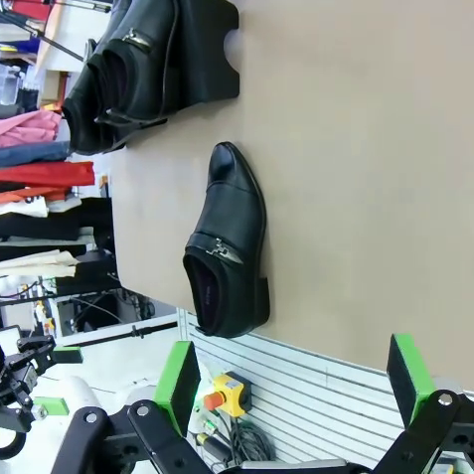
need width of the black shoe located at (222, 259)
Answer in a sentence.

My estimate is 4.0 inches.

What's the real length of the black shoe located at (222, 259), longest dimension? Tell me briefly.

10.7 inches, roughly.

please estimate depth for the black shoe located at (222, 259)
Tell me briefly.

Close to 17.9 inches.

